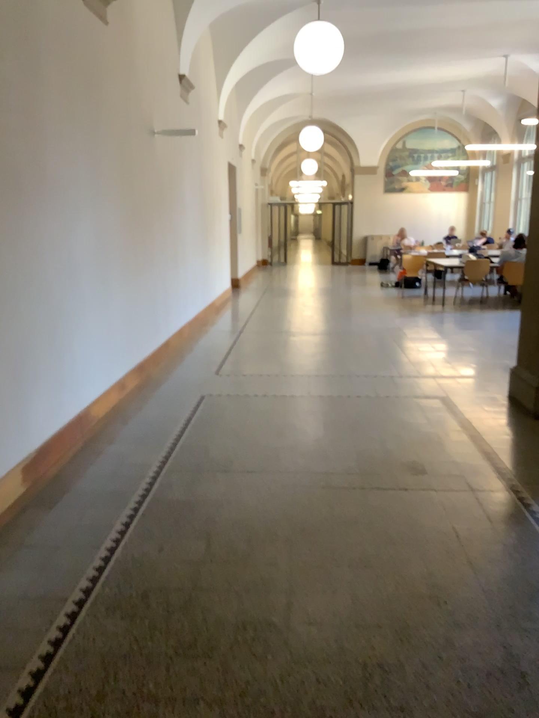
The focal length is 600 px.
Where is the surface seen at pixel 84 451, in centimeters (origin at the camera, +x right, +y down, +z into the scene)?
(-123, 67, 405)

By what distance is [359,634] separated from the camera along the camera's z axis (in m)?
2.23

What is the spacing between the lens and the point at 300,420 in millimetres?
4633

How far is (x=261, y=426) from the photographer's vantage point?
451cm

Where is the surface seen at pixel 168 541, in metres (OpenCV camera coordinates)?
(-0.48, 0.91, 2.89)

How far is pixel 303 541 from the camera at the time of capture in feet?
9.50

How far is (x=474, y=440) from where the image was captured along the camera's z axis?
4.19 metres

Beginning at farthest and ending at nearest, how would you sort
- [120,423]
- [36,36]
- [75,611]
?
[120,423] → [36,36] → [75,611]

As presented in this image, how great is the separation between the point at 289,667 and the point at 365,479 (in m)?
1.63

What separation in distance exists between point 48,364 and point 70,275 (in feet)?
2.21

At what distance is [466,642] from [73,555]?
1.71 metres

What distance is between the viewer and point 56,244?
12.2 feet

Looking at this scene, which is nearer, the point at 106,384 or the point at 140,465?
the point at 140,465

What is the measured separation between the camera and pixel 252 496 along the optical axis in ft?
11.1

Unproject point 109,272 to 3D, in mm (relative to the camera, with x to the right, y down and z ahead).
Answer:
(-1250, -622, 4758)

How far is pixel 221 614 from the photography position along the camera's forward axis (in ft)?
7.73

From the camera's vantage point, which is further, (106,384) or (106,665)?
(106,384)

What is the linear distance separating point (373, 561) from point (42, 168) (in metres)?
2.81

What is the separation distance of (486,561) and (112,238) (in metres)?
3.57

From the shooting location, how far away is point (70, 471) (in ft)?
12.2

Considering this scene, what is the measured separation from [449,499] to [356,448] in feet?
2.84

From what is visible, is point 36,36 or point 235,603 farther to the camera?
point 36,36

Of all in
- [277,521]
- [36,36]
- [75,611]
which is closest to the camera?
[75,611]
